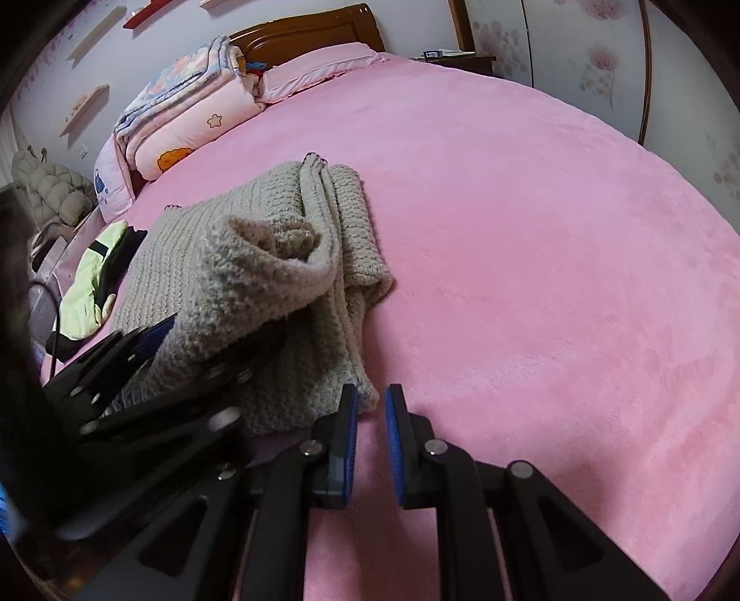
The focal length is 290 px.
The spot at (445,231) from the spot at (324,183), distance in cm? 11.8cm.
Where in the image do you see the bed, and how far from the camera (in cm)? (555,277), 15.7cm
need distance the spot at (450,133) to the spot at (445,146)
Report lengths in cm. 4.9cm.
